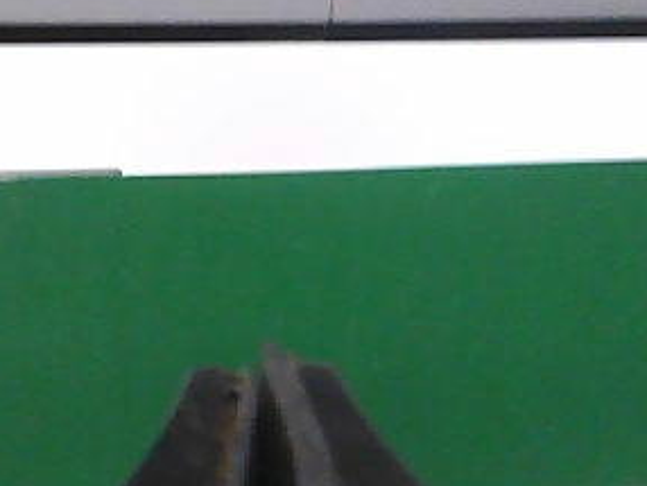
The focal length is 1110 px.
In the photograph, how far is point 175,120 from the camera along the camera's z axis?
55.3 centimetres

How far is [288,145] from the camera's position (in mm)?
544

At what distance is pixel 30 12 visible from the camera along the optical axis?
0.588 meters

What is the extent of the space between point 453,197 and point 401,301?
0.192 ft

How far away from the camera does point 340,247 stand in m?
0.399

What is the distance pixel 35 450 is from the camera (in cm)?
33.1

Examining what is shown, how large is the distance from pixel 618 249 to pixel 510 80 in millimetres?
206

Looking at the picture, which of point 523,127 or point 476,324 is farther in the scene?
point 523,127

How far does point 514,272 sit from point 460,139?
0.171 meters

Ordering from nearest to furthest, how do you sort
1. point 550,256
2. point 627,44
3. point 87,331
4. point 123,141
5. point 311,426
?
point 311,426 → point 87,331 → point 550,256 → point 123,141 → point 627,44

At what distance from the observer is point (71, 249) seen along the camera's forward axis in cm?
39.0

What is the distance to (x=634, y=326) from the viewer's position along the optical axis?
15.01 inches

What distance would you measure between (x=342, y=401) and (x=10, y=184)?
0.324 m

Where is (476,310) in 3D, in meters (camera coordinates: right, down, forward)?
(0.051, 0.023, 0.381)

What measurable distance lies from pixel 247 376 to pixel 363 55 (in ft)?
1.628

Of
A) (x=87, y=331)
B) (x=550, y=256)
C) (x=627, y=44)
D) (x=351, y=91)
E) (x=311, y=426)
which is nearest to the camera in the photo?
(x=311, y=426)

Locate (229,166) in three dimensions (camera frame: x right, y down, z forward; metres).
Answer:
(-0.045, -0.037, 0.530)

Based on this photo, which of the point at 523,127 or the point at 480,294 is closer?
the point at 480,294

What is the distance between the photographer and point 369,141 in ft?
1.806

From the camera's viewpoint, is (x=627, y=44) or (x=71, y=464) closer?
(x=71, y=464)

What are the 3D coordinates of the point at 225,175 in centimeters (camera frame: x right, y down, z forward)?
(-3.8, -2.6, 42.2)

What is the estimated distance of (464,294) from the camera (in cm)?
38.6
